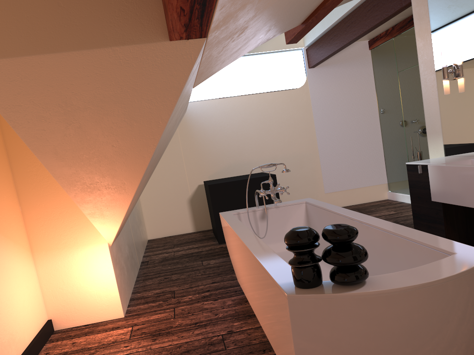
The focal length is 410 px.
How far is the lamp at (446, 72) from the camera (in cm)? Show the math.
Edges: (441, 52), (445, 94)
Actual size ≈ 33.0 cm
Size in the image = sqrt((445 - 441)^2 + (94 - 52)^2) = 42 px
Distance from the camera = focal length * actual size / size in the image = 410 * 33.0 / 42 = 322.1 cm
